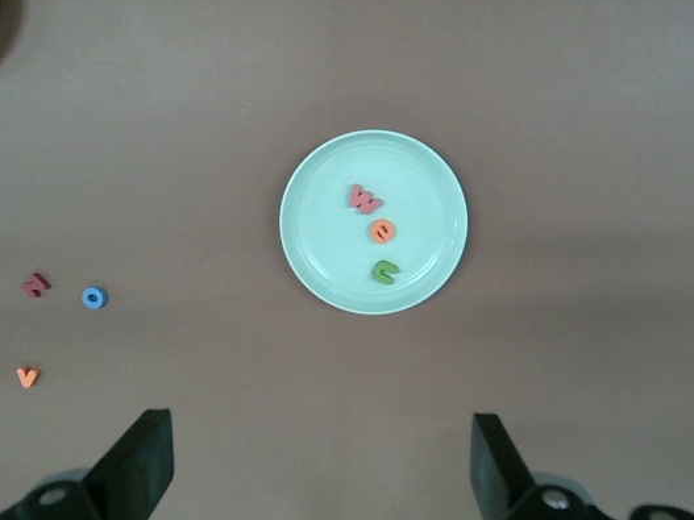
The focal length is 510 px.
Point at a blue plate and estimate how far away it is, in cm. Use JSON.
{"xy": [332, 250], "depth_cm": 56.6}
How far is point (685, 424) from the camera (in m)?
0.60
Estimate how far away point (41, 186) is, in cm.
56.7
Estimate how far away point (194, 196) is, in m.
0.56
